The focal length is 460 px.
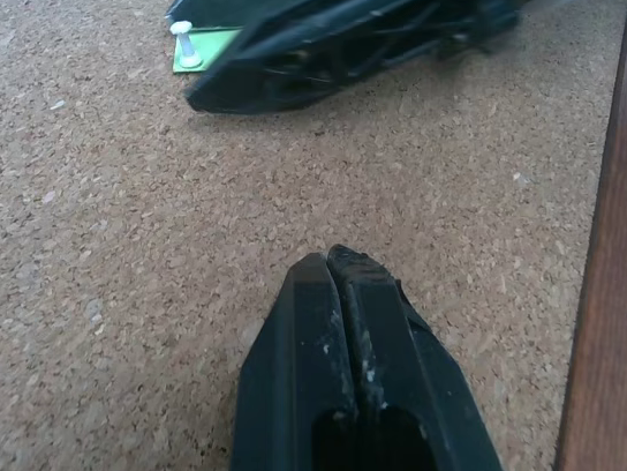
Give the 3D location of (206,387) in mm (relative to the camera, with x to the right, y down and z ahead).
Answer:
(-21, 30, 90)

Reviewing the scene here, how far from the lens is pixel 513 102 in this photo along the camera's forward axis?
0.149 metres

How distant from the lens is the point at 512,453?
8.9 centimetres

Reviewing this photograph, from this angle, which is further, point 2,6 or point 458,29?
point 2,6

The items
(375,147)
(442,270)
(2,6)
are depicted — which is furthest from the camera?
(2,6)

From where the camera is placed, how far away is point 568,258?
0.116 m

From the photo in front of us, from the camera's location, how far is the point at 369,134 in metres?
0.135

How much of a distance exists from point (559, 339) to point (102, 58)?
0.155 metres

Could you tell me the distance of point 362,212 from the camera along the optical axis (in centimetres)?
11.8

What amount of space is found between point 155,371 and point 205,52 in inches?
4.08

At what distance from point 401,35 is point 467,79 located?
1.85 inches

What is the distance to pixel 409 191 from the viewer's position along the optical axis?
0.405 ft

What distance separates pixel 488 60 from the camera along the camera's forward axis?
16.1 cm

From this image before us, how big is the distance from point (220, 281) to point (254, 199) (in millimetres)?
25

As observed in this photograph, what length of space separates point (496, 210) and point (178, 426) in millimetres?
93

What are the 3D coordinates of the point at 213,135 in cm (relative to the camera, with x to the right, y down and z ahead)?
(-2.9, -2.9, 12.9)

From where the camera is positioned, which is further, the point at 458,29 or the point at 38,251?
the point at 458,29

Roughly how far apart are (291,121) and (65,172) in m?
0.064

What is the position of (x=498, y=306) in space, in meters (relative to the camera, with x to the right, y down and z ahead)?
(0.042, 0.016, 0.106)

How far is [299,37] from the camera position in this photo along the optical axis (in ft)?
0.359

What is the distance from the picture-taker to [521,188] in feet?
0.418

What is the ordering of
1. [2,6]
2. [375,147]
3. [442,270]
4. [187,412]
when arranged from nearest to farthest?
[187,412], [442,270], [375,147], [2,6]

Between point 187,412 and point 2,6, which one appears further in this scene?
point 2,6
